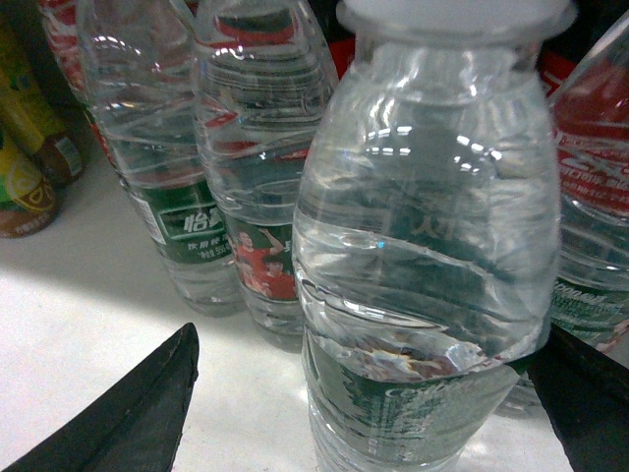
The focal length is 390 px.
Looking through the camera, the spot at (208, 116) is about 13.5 cm away.
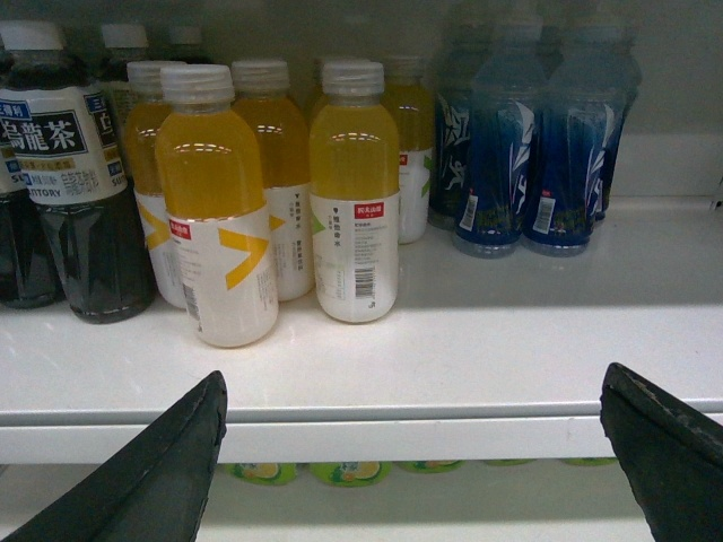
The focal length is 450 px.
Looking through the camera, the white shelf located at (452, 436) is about 28.7 cm away.
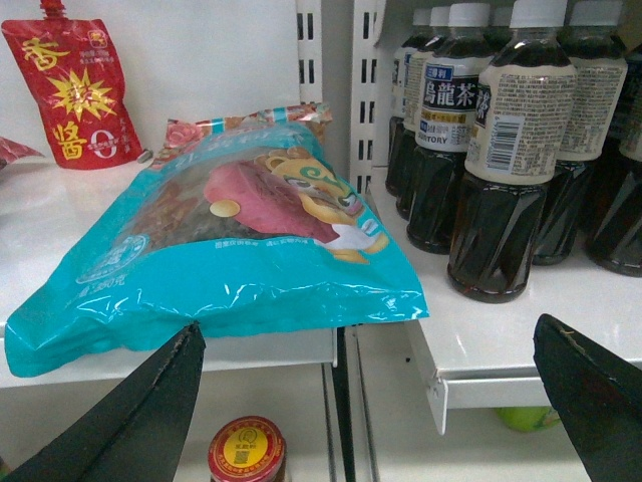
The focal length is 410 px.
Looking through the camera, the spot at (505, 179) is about 27.2 cm away.
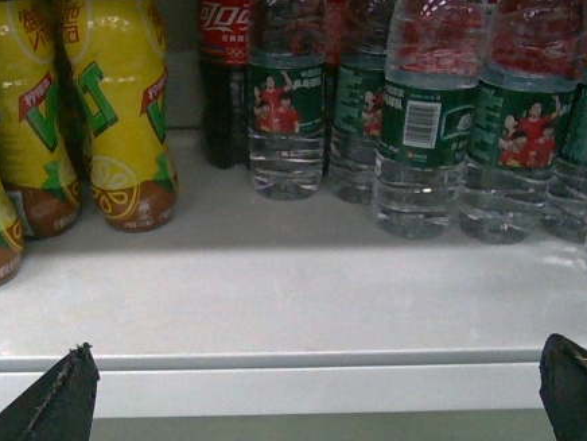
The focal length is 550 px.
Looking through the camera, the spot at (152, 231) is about 41.6 cm away.
